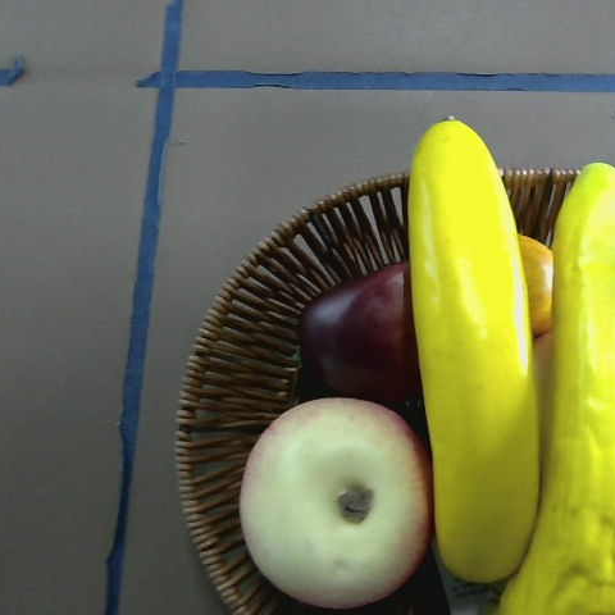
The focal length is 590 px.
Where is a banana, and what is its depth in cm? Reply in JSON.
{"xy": [469, 301], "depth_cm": 19.6}
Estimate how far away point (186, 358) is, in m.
0.310
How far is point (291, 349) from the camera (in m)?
0.291
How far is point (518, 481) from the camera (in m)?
0.196
